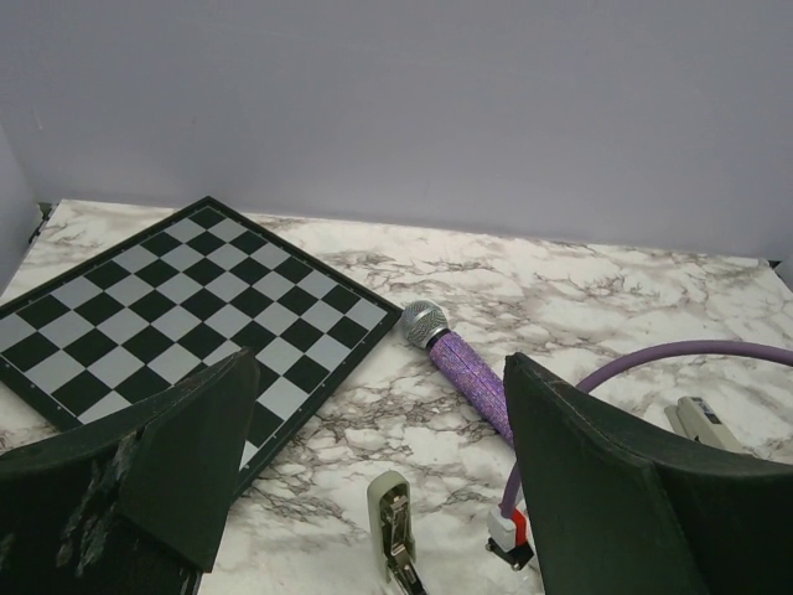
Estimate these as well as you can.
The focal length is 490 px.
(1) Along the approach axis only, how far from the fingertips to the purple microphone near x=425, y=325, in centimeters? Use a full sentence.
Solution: The remaining forward travel before the fingers are even with the purple microphone near x=425, y=325 is 24.5 centimeters.
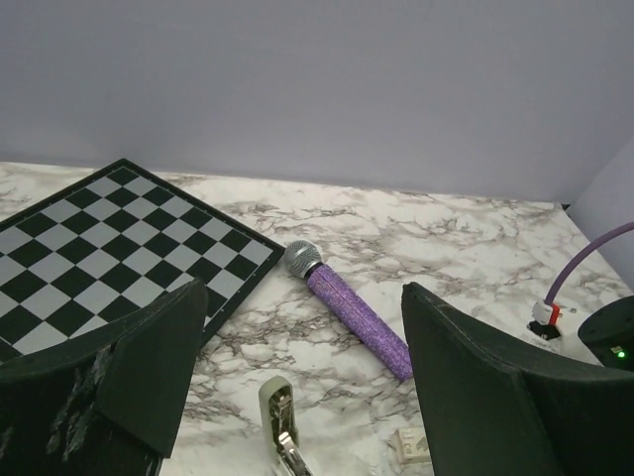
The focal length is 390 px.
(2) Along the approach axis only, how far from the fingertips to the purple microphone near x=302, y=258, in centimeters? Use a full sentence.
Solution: The remaining forward travel before the fingers are even with the purple microphone near x=302, y=258 is 25.0 centimeters.
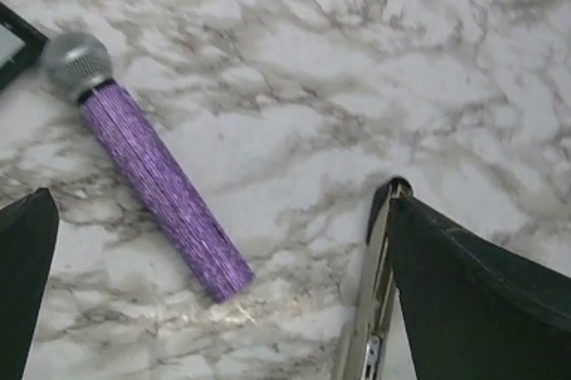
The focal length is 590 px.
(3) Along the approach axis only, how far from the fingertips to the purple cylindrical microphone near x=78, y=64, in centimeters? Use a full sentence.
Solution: The remaining forward travel before the fingers are even with the purple cylindrical microphone near x=78, y=64 is 24.1 centimeters.
